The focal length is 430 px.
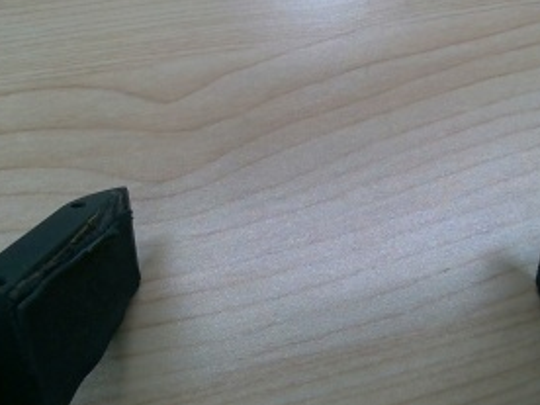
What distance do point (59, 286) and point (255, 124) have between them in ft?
0.22

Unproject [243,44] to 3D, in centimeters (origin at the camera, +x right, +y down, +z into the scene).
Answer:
(-0.8, -4.8, 12.8)

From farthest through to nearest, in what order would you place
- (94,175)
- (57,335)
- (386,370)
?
(94,175), (386,370), (57,335)

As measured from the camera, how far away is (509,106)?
0.11 meters

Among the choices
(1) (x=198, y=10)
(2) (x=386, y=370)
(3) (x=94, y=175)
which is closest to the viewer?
(2) (x=386, y=370)

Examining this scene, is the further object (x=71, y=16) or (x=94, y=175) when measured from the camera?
(x=71, y=16)

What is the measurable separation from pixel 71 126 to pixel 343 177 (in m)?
0.08

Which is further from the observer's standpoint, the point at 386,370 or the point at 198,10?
the point at 198,10

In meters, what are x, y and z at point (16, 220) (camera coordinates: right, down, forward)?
(-0.063, 0.004, 0.109)

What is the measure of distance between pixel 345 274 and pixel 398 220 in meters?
0.02

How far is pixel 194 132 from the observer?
0.12 meters

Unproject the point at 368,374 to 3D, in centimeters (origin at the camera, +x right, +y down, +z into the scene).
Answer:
(2.1, 3.7, 9.0)

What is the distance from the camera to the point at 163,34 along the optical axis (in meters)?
0.13

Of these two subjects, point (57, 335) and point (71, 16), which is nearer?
point (57, 335)

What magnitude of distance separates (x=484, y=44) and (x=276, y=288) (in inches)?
3.77

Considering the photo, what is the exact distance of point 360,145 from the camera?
0.367 ft

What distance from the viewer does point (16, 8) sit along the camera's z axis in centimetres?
13.9

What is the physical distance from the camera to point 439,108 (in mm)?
115

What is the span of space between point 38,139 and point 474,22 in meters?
0.13

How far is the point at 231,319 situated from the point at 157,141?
0.05m

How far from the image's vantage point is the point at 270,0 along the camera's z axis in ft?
0.44

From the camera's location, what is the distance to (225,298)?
0.321 feet

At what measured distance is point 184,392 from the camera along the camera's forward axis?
0.297 feet
